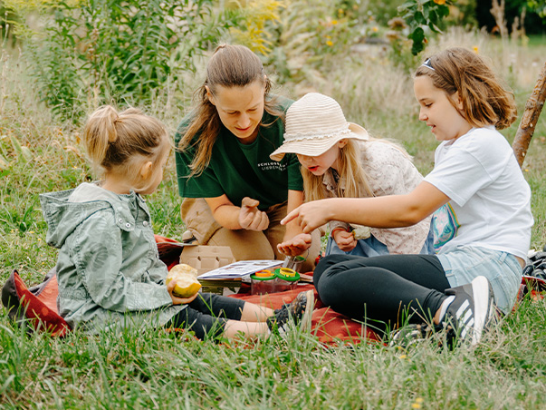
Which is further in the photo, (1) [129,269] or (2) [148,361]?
(1) [129,269]

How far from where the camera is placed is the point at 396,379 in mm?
1920

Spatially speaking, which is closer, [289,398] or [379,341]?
[289,398]

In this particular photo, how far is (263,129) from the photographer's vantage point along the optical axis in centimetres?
340

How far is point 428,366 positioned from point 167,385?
2.57 feet

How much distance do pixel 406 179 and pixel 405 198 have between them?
0.65 meters

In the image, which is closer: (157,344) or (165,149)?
(157,344)

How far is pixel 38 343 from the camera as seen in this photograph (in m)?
2.24

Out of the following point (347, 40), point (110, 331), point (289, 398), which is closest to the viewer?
point (289, 398)

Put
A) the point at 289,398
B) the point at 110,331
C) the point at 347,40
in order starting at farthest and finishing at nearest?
the point at 347,40 → the point at 110,331 → the point at 289,398

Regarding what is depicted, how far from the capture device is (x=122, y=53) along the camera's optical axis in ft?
17.5

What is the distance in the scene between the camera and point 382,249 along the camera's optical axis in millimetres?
3225

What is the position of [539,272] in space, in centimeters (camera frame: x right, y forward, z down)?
(118, 301, 30)

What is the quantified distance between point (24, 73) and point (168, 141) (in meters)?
4.06

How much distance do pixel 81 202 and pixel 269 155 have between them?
1244 millimetres

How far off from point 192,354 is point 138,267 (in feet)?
1.60

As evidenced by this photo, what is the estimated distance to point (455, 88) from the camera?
261cm

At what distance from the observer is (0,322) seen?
2478 millimetres

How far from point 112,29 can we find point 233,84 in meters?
2.64

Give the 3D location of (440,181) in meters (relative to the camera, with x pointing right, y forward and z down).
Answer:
(0.61, 2.47, -0.08)

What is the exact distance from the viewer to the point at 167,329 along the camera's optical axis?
2464mm

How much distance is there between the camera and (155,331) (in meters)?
2.31

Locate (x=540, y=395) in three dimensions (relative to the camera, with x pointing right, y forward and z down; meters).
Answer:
(0.76, 1.92, 0.54)
